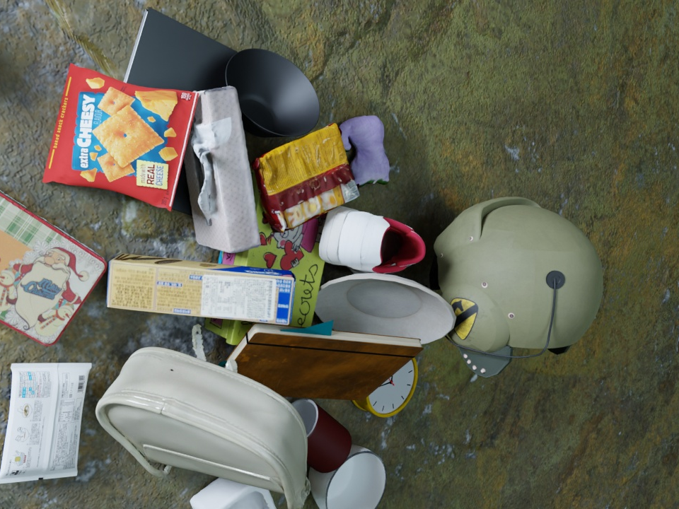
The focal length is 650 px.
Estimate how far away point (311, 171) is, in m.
0.748
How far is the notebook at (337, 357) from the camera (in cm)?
82.3
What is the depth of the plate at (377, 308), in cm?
86.4
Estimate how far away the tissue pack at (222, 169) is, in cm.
73.2
